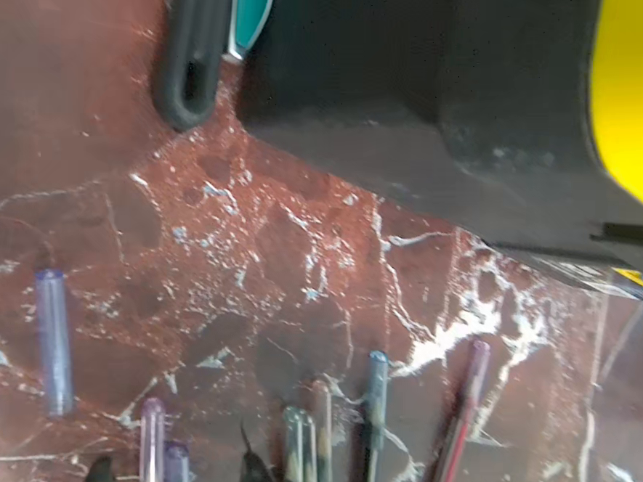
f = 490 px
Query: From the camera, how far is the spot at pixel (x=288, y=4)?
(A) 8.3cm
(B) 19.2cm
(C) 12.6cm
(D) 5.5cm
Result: (B) 19.2cm
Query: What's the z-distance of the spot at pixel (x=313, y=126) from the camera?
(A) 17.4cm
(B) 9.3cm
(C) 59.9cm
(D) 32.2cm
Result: (A) 17.4cm
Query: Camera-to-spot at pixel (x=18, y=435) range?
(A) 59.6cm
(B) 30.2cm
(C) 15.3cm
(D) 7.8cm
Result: (C) 15.3cm
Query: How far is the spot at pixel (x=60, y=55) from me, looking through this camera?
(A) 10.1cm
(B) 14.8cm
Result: (B) 14.8cm
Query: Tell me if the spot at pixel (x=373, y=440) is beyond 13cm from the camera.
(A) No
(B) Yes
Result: (B) Yes
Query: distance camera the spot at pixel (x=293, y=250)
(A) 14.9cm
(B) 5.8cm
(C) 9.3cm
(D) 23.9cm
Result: (D) 23.9cm
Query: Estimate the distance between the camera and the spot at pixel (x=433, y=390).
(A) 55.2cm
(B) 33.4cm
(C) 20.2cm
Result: (B) 33.4cm
